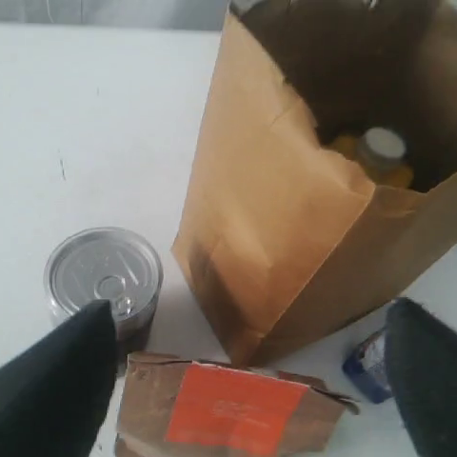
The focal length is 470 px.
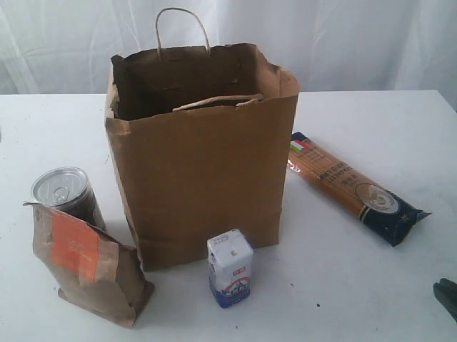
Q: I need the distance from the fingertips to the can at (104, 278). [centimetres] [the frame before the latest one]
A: 21.2
